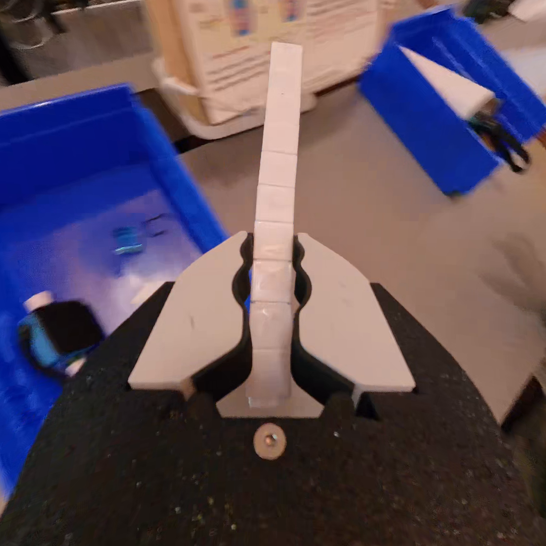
**Could you estimate how far the surface at (295, 328) is from the camera?**
Depth: 0.078 m.

**What's the camera's distance to the surface at (112, 66)?**
That's 0.371 m.

**If you stretched a string from the surface at (535, 401) straight to the surface at (112, 66), how long would it be?**
It comes to 0.845 m.

**How far is the surface at (364, 311) from where the picture was taken?**
Roughly 0.082 m from the viewpoint.

**how far behind the surface at (189, 42), depth-wise, is the surface at (535, 401)?**
The surface at (535, 401) sits 0.235 m further back.

**How far back from the lens is the surface at (134, 367)?**
Close to 0.067 m.

